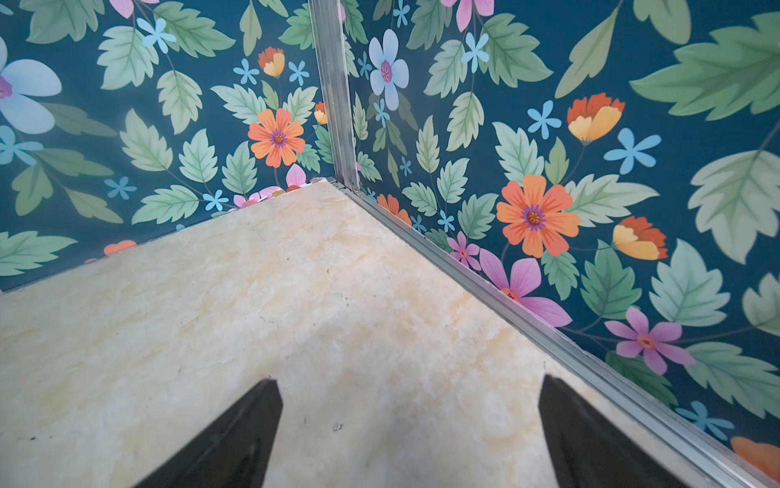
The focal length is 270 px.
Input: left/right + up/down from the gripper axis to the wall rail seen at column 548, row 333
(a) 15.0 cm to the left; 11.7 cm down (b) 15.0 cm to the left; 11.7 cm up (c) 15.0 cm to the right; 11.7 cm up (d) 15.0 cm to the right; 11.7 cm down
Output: (d)
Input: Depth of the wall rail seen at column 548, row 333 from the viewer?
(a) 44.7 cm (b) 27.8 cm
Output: (b)
